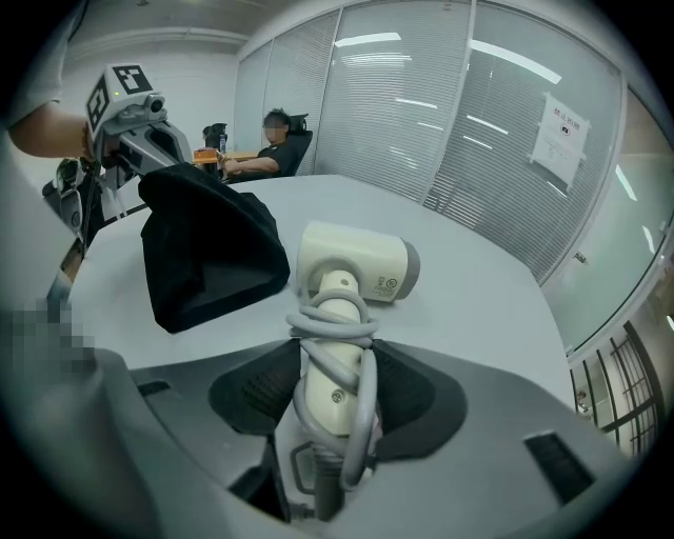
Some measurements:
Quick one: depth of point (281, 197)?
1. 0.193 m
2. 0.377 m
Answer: 2
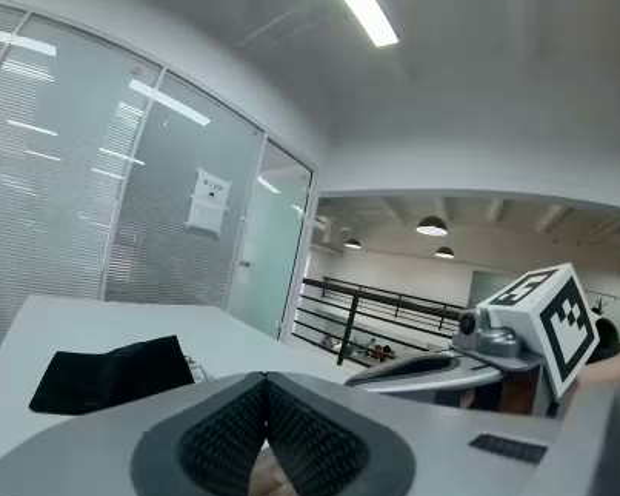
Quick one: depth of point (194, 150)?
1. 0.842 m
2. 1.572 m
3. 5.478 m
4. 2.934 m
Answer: 2
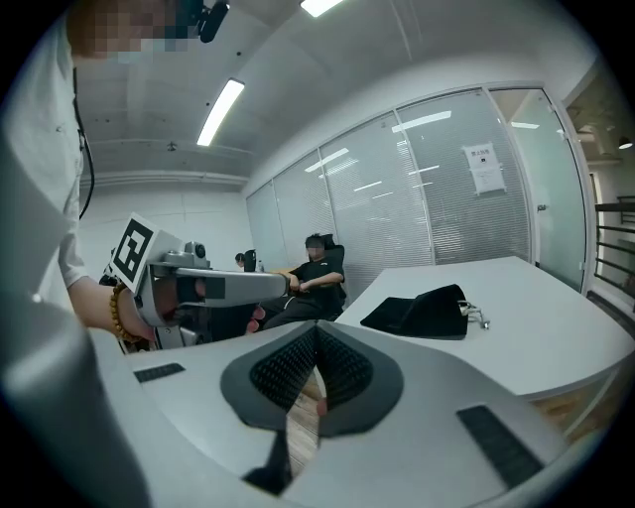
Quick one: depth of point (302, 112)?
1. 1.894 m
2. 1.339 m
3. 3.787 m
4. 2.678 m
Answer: 1
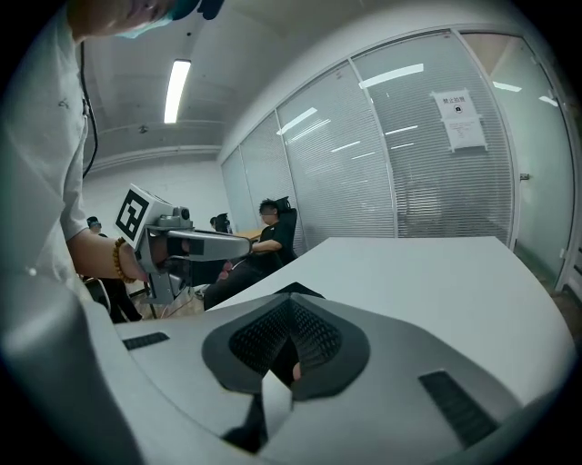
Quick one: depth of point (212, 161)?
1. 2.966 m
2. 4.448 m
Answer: 1
